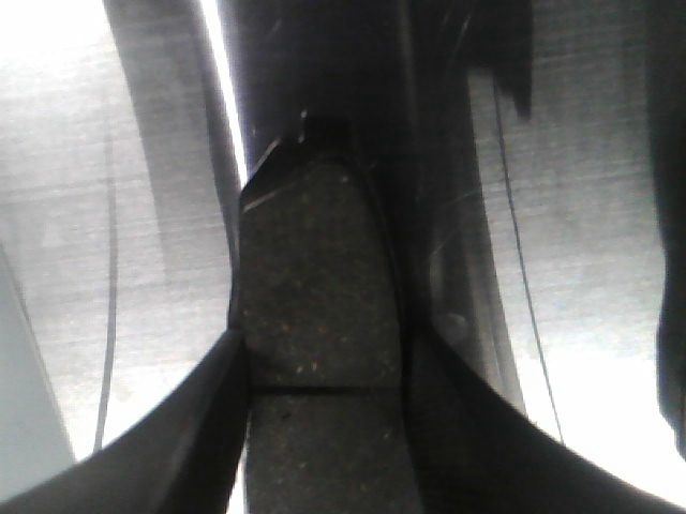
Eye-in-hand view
farther from viewpoint the surface at (383, 255) vs the surface at (50, 433):
The surface at (50, 433).
farther from viewpoint the surface at (339, 440) vs the surface at (493, 364):
The surface at (493, 364).
farther from viewpoint the surface at (449, 475) vs the surface at (229, 151):
The surface at (229, 151).
